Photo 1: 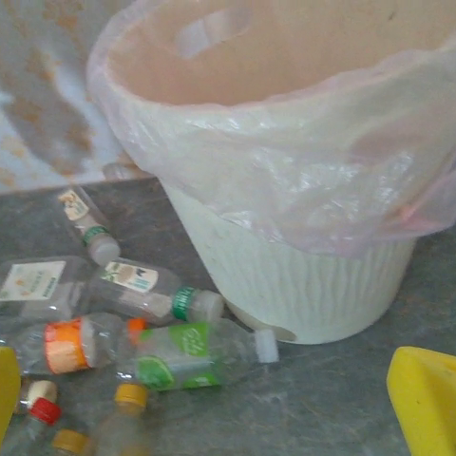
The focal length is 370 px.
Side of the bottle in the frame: left.
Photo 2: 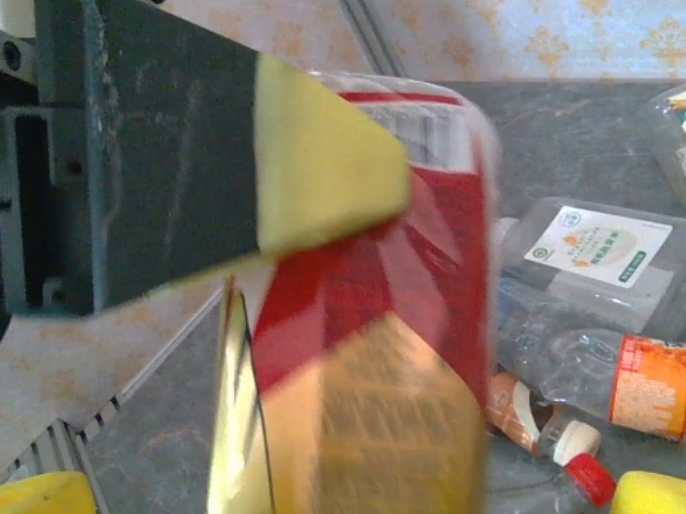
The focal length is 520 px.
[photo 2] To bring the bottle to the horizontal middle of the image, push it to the left.
